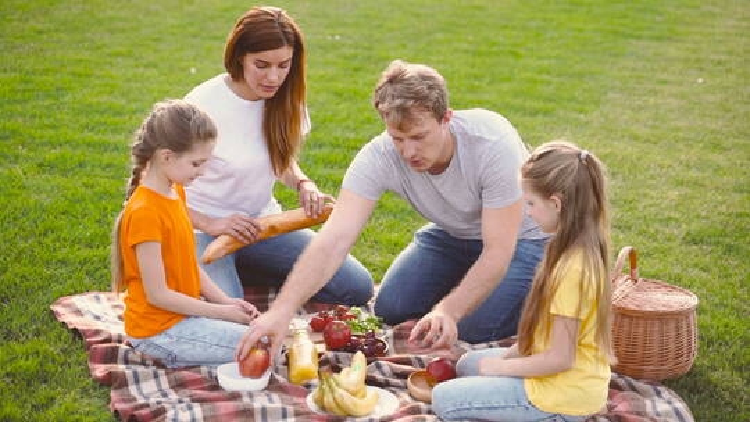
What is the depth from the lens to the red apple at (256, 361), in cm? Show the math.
Edges: (238, 363), (270, 363)
Physical size across the line of sight ≈ 14.9 cm
Size in the image = 270 - 238 = 32 px
Focal length ≈ 790 px
Distance = focal length · physical size / size in the image = 790 · 14.9 / 32 = 367.8 cm
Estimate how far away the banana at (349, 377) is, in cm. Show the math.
Edges: (358, 350), (358, 397)
Physical size across the line of sight ≈ 22.1 cm
Size in the image = 397 - 350 = 47 px
Distance = focal length · physical size / size in the image = 790 · 22.1 / 47 = 371.5 cm
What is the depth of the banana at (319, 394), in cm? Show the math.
Edges: (320, 382), (320, 408)
Physical size across the line of sight ≈ 12.3 cm
Size in the image = 408 - 382 = 26 px
Distance = focal length · physical size / size in the image = 790 · 12.3 / 26 = 373.7 cm
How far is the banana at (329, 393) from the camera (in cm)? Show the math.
Edges: (321, 371), (339, 416)
Physical size across the line of sight ≈ 22.0 cm
Size in the image = √((339 - 321)² + (416 - 371)²) = 48 px
Distance = focal length · physical size / size in the image = 790 · 22.0 / 48 = 362.1 cm
